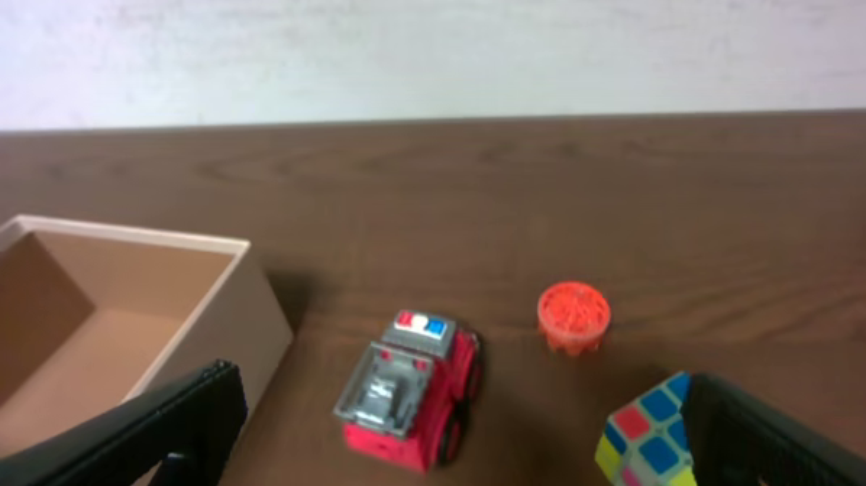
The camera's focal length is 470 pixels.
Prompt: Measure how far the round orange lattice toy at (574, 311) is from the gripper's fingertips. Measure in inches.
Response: around 10.1 in

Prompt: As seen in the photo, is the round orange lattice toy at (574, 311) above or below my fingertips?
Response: above

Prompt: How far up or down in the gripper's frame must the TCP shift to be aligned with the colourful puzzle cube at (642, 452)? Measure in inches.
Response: down 4.9 in

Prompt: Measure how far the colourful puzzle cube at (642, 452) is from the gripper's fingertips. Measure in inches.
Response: around 7.2 in

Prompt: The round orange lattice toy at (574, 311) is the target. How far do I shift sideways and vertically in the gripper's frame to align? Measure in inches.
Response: right 3.2 in and down 4.8 in

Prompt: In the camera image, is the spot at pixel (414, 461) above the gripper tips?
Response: no

